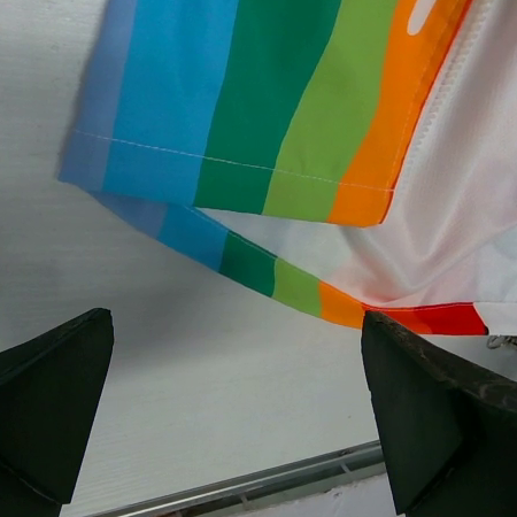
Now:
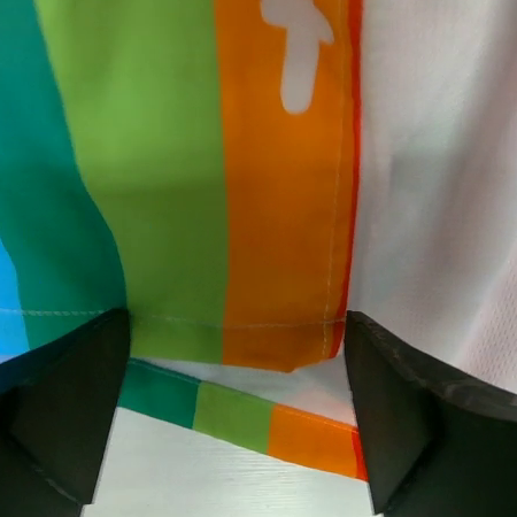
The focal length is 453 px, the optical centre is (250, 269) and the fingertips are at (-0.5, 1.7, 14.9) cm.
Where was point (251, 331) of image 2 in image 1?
[351, 189]
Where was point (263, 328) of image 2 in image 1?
[358, 187]
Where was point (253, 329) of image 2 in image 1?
[352, 187]
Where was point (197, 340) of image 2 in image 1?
[311, 197]
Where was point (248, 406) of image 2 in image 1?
[303, 280]
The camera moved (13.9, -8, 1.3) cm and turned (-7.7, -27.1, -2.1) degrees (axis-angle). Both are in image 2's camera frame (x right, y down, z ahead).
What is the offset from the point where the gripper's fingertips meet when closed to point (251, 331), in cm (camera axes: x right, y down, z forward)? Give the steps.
Same point in image 1: (351, 189)
Lens distortion: small
Corrected for the turn = (351, 189) rotated by (7.7, 27.1, 2.1) degrees = (643, 101)
Shift in x = 643 - 251 = 392 px
Pixels from centre = 643 - 250 = 393 px
Depth = (focal length * move right - pixels from centre * move ahead) / shift = (453 * 13.9 - 393 * 1.3) / 392 = (6296.7 - 510.9) / 392 = 5785.8 / 392 = 14.8 cm
Right of the camera = (x - centre x) * depth / focal length = (251 - 250) * 14.8 / 453 = 0.0 cm
Down from the camera = (y - centre y) * depth / focal length = (331 - 269) * 14.8 / 453 = 2.0 cm
From the fingertips = (right, down, depth) - fingertips = (0.0, 2.0, 14.8) - (-0.5, 1.7, 14.9) = (0.5, 0.3, -0.1) cm
Would closing now pinch that exact spot? yes
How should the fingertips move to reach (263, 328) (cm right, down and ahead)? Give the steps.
Same point in image 1: (358, 187)
Lens distortion: small
Corrected for the turn = (358, 187) rotated by (7.7, 27.1, 2.1) degrees = (655, 97)
Shift in x = 655 - 263 = 392 px
Pixels from centre = 655 - 250 = 405 px
Depth = (focal length * move right - pixels from centre * move ahead) / shift = (453 * 13.9 - 405 * 1.3) / 392 = (6296.7 - 526.5) / 392 = 5770.2 / 392 = 14.7 cm
Right of the camera = (x - centre x) * depth / focal length = (263 - 250) * 14.7 / 453 = 0.4 cm
Down from the camera = (y - centre y) * depth / focal length = (328 - 269) * 14.7 / 453 = 1.9 cm
From the fingertips = (right, down, depth) - fingertips = (0.4, 1.9, 14.7) - (-0.5, 1.7, 14.9) = (0.9, 0.2, -0.2) cm
Would closing now pinch that exact spot? yes
